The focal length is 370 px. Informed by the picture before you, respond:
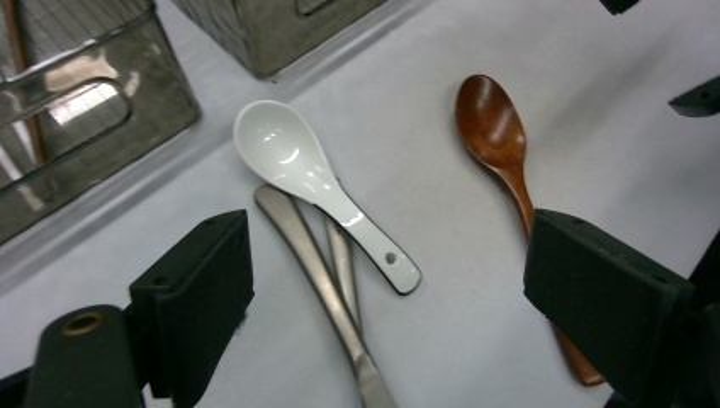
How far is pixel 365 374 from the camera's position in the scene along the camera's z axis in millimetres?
169

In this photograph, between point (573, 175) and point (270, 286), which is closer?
point (270, 286)

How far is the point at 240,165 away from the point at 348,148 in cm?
6.6

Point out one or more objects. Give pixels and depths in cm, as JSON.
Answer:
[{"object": "white spoon", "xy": [313, 181], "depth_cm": 20.6}, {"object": "wooden spoon", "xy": [500, 153], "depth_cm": 21.7}]

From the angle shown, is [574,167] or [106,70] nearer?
[106,70]

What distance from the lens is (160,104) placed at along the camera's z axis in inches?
7.71

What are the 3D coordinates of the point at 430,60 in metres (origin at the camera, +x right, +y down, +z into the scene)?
(0.050, -0.103, 0.261)

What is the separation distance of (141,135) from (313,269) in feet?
0.395

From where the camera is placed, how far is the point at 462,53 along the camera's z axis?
0.872ft

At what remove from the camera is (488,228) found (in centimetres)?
21.2

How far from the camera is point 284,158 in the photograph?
0.210m

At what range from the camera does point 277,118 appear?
212mm

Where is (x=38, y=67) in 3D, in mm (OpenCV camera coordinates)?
(-126, -54, 143)

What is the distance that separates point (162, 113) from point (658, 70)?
1.120ft

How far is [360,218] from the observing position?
7.72 inches

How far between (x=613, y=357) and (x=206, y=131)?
0.736 feet

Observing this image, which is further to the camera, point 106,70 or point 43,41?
point 43,41

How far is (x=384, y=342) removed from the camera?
7.26 inches
